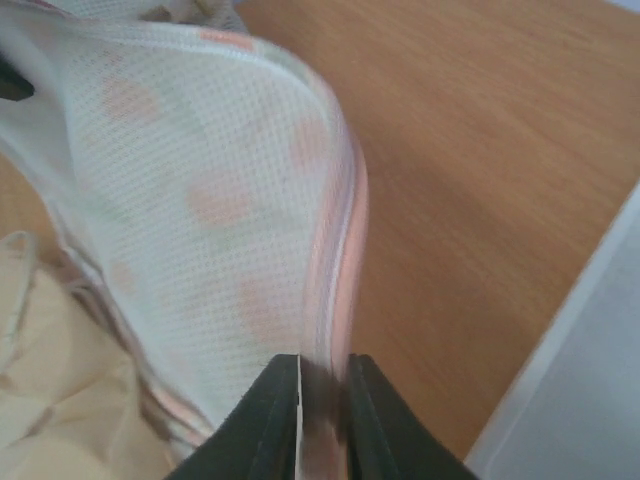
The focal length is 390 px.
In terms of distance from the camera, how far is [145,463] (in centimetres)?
18.4

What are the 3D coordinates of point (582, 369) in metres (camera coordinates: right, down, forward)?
(0.138, 0.069, 0.202)

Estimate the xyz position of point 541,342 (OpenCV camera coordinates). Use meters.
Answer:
(0.123, 0.058, 0.214)

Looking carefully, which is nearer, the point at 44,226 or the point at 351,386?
the point at 351,386

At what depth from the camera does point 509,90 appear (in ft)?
1.09

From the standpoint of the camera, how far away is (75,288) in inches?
9.87

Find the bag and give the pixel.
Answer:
(201, 200)

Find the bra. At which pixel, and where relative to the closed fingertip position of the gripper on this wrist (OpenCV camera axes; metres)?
(60, 401), offset (-0.131, 0.050, 0.103)

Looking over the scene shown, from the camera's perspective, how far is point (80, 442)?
186 mm

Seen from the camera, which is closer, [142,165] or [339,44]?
[142,165]

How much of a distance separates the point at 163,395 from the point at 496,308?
19.3 cm

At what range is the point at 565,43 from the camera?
358mm

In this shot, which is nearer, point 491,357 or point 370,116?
point 491,357

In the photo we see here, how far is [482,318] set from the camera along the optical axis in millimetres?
227

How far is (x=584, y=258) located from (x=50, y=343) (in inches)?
12.41

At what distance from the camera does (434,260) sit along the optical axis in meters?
0.25

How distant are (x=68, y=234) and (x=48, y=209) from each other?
0.120 feet

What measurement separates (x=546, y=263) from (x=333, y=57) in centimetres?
27.3

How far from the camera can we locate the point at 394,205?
0.28 m
